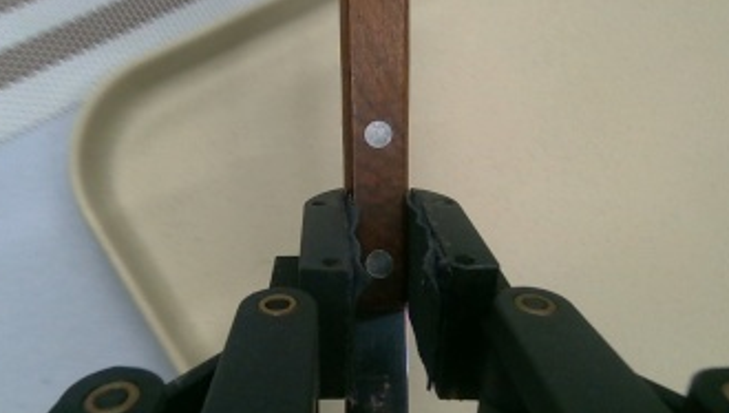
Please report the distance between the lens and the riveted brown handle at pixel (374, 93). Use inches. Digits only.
3.7
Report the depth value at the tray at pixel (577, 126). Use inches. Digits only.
7.1
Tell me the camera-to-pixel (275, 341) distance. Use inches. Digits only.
2.4
